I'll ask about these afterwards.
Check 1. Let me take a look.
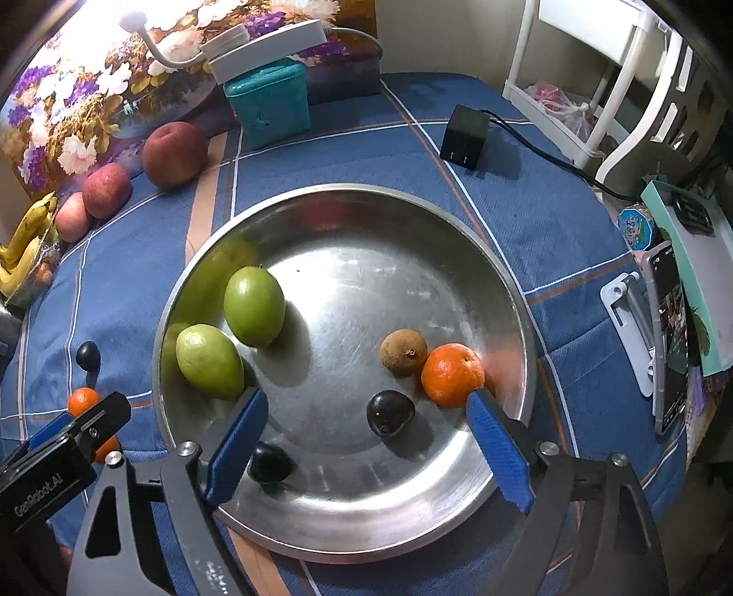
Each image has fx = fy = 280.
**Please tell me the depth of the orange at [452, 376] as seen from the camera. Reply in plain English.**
I'd say 13.5 centimeters.

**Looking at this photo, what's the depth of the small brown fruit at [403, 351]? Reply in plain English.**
It's roughly 14.7 centimeters from the lens.

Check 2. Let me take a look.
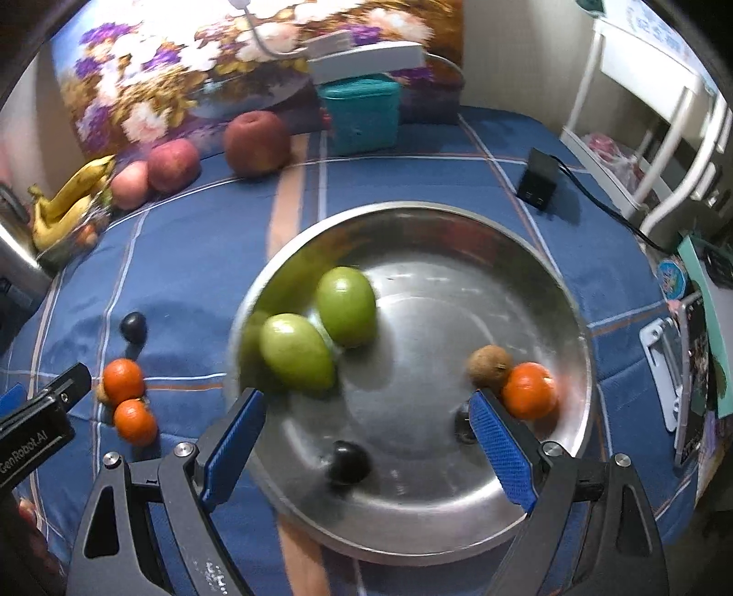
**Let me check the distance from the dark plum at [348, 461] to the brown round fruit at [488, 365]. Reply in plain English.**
My estimate is 9.4 centimeters.

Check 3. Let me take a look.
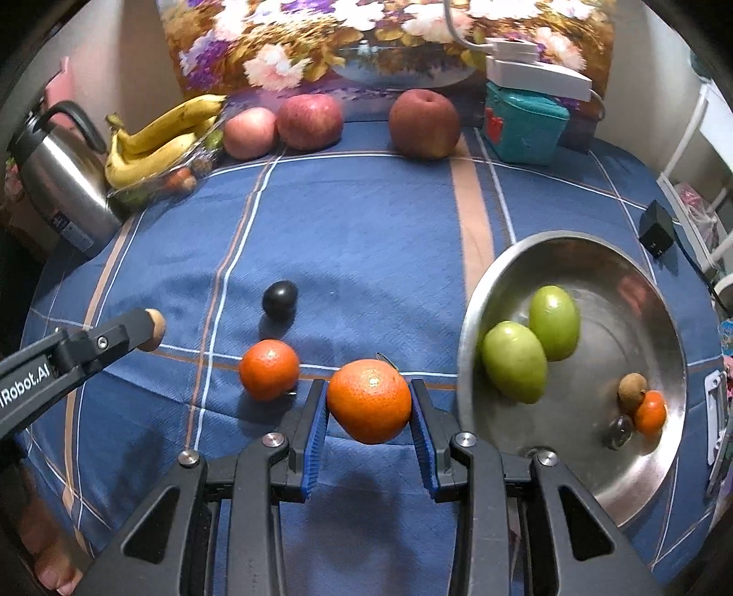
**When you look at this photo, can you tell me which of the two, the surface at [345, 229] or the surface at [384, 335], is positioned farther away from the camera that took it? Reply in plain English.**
It's the surface at [345, 229].

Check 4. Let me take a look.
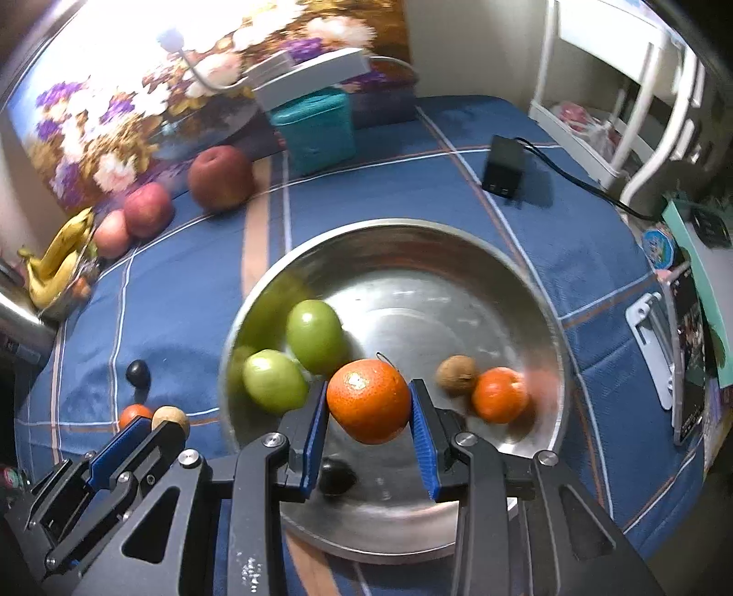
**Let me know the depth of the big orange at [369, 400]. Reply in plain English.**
The camera is 9.6 centimeters from the big orange at [369, 400].

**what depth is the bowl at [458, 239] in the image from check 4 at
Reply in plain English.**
Estimated at 18.7 centimeters.

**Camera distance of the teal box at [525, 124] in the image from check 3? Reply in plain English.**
The teal box at [525, 124] in the image from check 3 sits about 19.6 centimeters away.

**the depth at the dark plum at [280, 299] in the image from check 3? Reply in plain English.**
Its depth is about 17.9 centimeters.

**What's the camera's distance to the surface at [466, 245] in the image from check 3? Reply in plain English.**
Its depth is about 20.1 centimeters.

